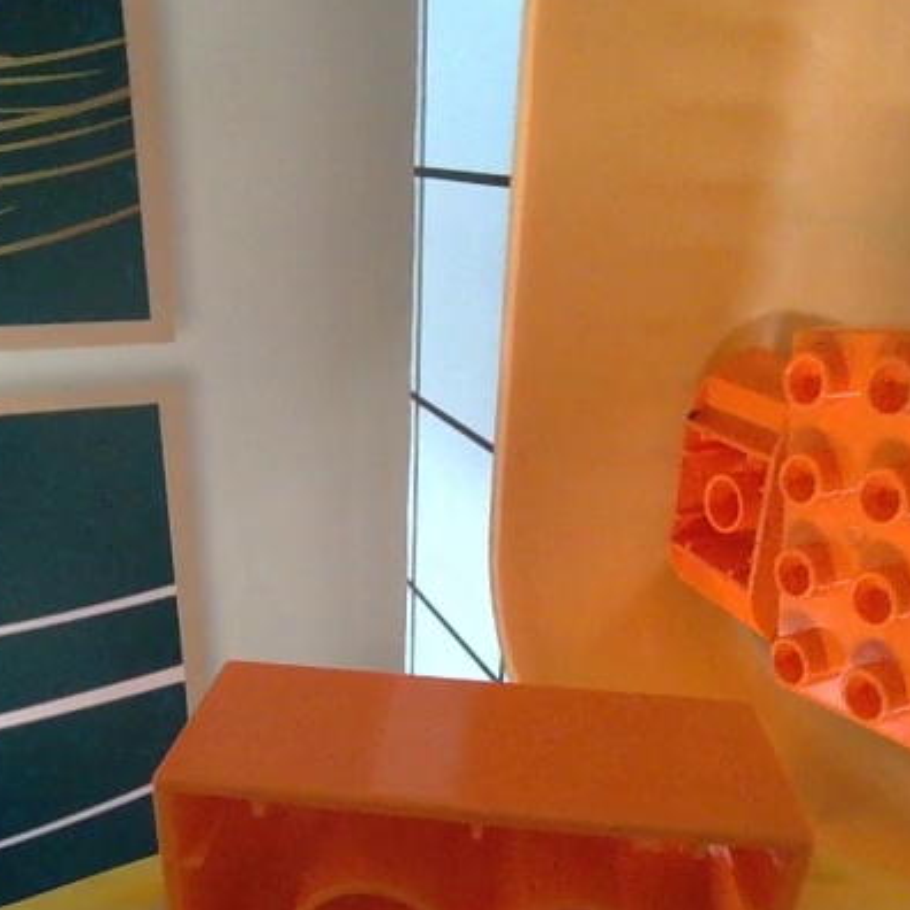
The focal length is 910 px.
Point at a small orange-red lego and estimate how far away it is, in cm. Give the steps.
Pixel: (446, 888)
Edge pixels: (166, 876), (798, 889)
Size in the image = √((798 - 166)² + (889 - 876)²) = 632 px
Real size ≈ 4.8 cm
Distance = focal length × real size / size in the image = 910 × 4.8 / 632 = 6.9 cm
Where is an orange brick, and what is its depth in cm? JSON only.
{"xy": [906, 481], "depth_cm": 13.3}
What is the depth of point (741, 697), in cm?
22.7
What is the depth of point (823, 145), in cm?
19.2
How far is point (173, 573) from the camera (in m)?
0.492
